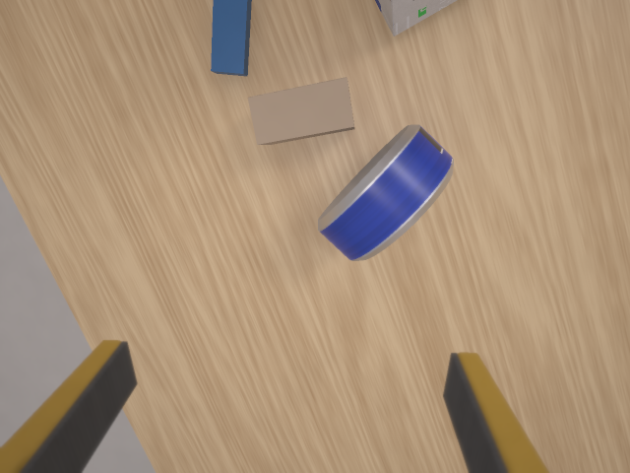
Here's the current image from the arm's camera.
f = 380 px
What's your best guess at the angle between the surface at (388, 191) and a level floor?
Approximately 8 degrees

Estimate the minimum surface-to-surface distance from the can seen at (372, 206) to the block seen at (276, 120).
Approximately 0.02 m

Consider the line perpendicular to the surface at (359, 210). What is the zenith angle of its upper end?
Approximately 16 degrees

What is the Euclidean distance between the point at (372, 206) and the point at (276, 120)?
Approximately 0.09 m

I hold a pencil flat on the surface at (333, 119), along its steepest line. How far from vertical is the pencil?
Approximately 90 degrees

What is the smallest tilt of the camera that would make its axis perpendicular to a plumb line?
Approximately 75 degrees

